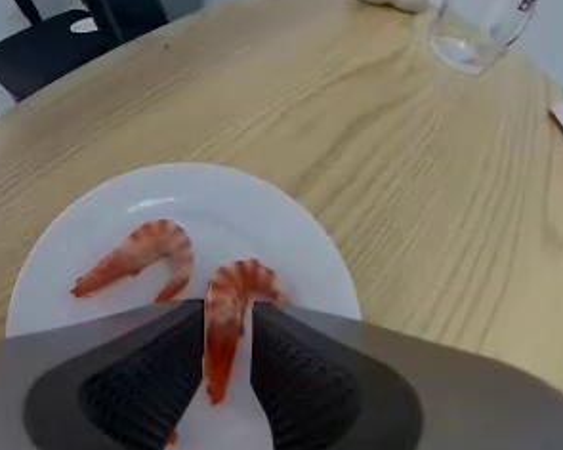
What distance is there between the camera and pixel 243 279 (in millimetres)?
132

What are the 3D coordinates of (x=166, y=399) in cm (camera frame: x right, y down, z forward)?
(-3.5, 5.9, 8.5)

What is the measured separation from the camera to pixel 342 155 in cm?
17.3

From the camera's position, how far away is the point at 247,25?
226 millimetres

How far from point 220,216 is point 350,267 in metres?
0.07

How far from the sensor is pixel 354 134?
18.1cm

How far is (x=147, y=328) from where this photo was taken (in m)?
0.08

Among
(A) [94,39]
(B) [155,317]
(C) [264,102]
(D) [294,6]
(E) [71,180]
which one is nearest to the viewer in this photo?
(B) [155,317]

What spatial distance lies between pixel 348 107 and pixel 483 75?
16.7 centimetres

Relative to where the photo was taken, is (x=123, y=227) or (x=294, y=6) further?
(x=294, y=6)

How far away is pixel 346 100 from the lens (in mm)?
194

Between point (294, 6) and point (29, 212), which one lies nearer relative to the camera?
point (29, 212)

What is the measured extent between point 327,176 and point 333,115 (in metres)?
0.05

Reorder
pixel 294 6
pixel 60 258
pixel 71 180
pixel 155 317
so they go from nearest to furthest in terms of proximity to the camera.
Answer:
pixel 155 317 → pixel 60 258 → pixel 71 180 → pixel 294 6

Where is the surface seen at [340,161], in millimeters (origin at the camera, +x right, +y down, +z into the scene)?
(36, -38, 171)

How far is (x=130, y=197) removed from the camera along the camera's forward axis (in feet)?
0.45

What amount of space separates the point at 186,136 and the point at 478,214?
0.19 m

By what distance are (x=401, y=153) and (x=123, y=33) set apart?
1011mm

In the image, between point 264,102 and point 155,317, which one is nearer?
point 155,317

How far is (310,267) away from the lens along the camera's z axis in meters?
0.14

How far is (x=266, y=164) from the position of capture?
164 millimetres

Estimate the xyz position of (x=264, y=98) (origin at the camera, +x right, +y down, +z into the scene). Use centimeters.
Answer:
(-1.0, -8.8, 18.7)

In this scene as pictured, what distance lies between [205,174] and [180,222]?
0.092 feet
